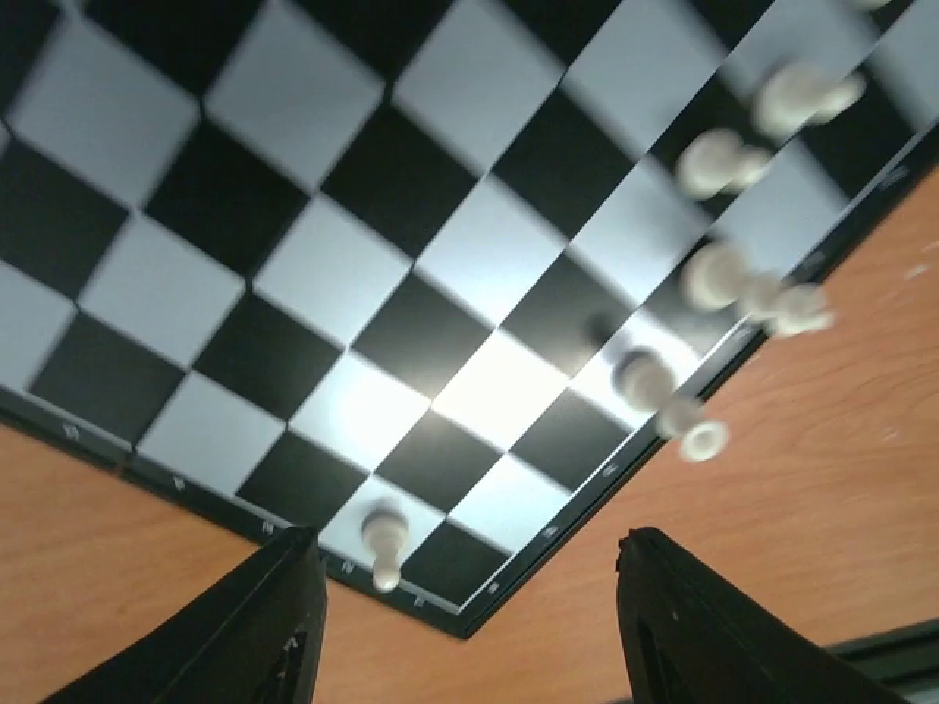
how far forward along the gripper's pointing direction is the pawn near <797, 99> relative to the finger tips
The pawn near <797, 99>: 3.7 inches.
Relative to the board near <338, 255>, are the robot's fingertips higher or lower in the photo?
The robot's fingertips are lower in the photo.
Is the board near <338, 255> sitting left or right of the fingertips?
I'd say left.
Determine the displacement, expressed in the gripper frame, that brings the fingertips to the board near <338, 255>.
Go 1.4 inches to the left, 1.2 inches up and 3.2 inches forward.
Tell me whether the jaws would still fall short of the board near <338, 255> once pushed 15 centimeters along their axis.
nope
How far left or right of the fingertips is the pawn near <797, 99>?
Just about 3.4 inches to the right.
